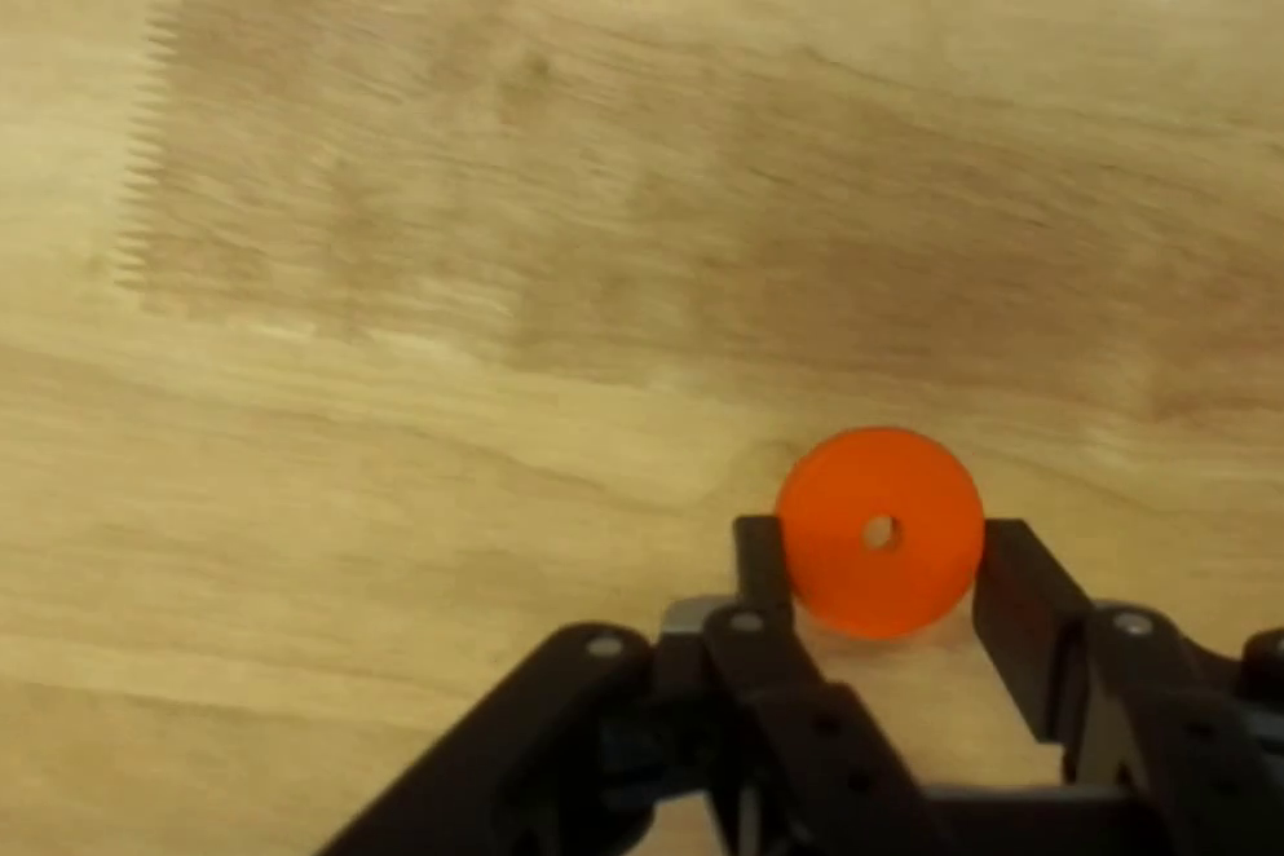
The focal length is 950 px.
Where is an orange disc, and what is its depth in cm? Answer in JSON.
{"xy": [878, 495], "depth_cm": 16.0}
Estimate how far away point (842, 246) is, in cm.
19.7
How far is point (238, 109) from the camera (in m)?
0.19
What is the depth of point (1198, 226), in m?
0.20
